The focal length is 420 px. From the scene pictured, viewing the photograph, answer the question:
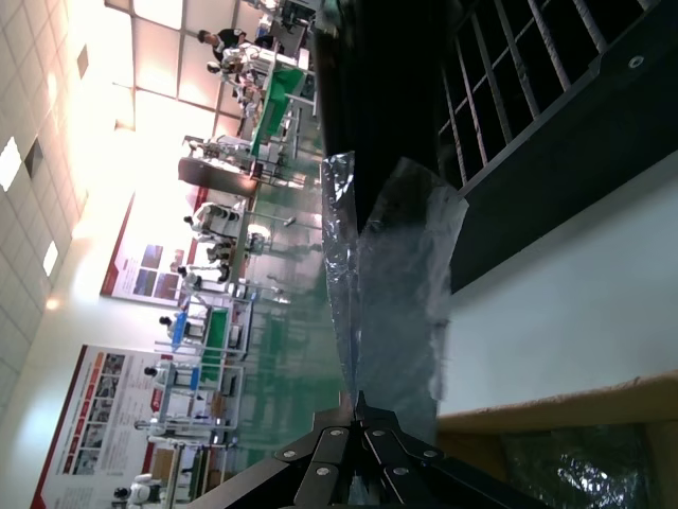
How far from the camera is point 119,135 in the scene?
840.6cm

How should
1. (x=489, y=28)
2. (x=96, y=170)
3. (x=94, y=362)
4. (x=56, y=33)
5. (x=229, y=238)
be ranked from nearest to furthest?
(x=489, y=28) < (x=229, y=238) < (x=56, y=33) < (x=94, y=362) < (x=96, y=170)

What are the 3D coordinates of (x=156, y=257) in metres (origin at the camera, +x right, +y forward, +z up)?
(-3.448, 7.941, -0.089)

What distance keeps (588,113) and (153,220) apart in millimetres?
8696

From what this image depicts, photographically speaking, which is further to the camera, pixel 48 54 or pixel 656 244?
pixel 48 54

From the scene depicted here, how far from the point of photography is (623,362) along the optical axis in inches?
16.16

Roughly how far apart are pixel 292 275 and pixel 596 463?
4762 mm

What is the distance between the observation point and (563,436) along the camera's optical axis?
0.425 m

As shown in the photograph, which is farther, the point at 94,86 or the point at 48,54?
the point at 94,86

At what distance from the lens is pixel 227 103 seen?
808.1 cm

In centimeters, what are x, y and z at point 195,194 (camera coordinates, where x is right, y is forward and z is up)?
(-294.4, 868.3, 121.0)

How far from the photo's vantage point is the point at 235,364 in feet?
22.211

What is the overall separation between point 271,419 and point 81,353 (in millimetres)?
4185

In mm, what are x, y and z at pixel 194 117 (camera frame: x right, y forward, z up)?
(-2844, 8303, 2711)

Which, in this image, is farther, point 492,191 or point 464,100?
point 464,100

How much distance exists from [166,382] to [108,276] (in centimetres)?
256.7

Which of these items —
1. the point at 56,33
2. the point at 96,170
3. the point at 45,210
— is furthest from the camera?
the point at 96,170

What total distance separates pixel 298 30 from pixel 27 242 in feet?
16.148

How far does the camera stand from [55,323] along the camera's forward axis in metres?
6.951

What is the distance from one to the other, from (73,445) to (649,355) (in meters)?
8.019

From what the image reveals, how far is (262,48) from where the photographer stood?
19.346 ft

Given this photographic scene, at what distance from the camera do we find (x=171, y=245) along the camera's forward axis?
810.2 centimetres

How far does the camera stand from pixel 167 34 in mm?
6973
